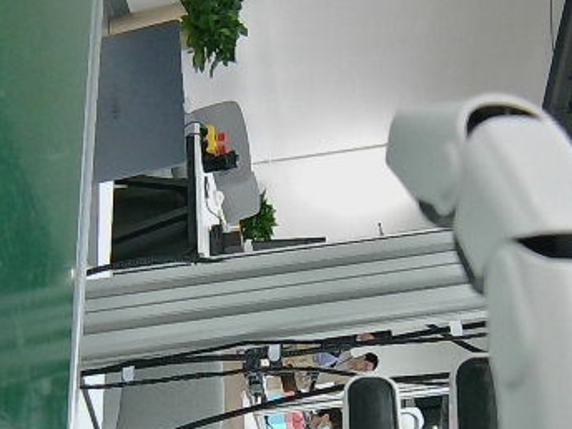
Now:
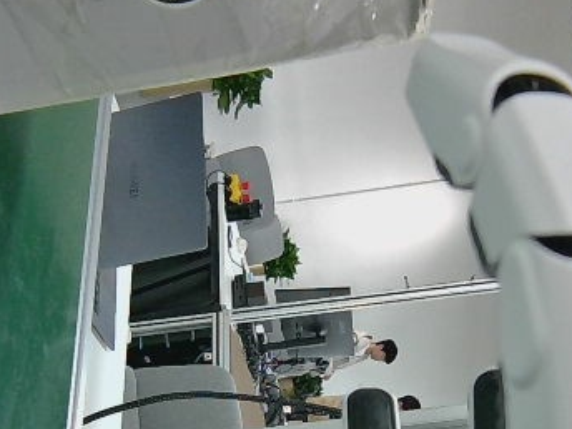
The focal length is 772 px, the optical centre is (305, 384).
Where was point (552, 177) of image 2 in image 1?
moved
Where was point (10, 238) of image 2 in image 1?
[35, 32]
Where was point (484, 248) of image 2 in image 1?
on the gripper
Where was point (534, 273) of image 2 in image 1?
moved
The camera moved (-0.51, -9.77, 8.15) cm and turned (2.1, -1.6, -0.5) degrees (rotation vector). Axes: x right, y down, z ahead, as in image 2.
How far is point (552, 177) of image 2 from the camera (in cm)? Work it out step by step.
Same point in image 1: it moved, so can't triangulate
Depth ≈ 10.1 cm
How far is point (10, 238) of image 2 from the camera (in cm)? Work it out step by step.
Same point in image 1: (35, 32)
Lens distortion: small
Without the rotation = (35, 32) rotated by (-2.1, 1.6, 0.5) degrees = (66, 66)
Disparity in y = 66 - 238 = -172 px
Pixels from centre = 66 - 384 = -318 px
Depth = (focal length × move down - pixels from centre × move ahead) / disparity = (772 × (-9.77) - (-318) × 8.15) / (-172) = (-7542.44 - (-2591.7)) / (-172) = -4950.74 / (-172) = 28.8 cm
